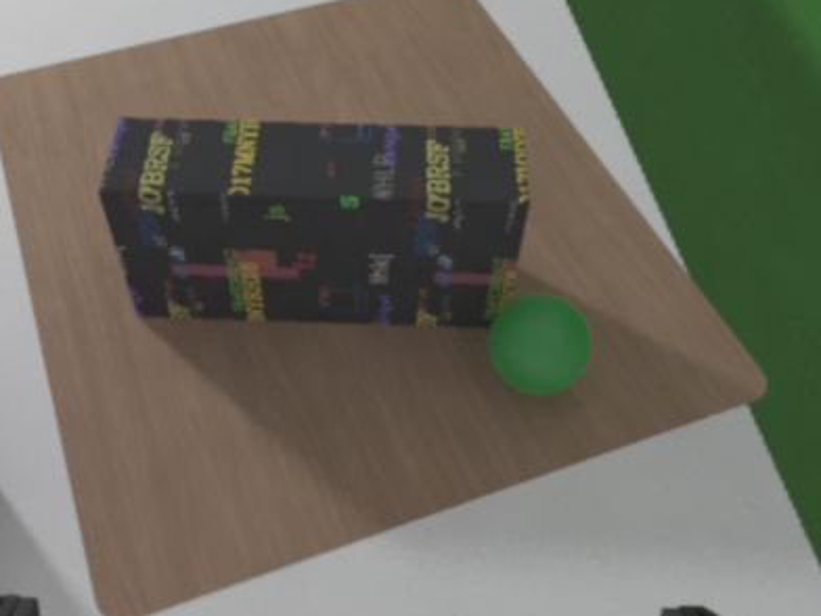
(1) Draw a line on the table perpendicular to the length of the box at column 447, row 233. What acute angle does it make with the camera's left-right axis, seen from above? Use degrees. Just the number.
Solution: 87
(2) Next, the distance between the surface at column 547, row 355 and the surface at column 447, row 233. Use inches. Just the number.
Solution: 2.5
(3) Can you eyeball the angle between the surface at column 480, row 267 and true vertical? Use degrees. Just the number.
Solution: 0
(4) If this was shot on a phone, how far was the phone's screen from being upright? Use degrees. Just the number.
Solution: 52
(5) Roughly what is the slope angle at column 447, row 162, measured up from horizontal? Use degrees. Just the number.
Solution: 0
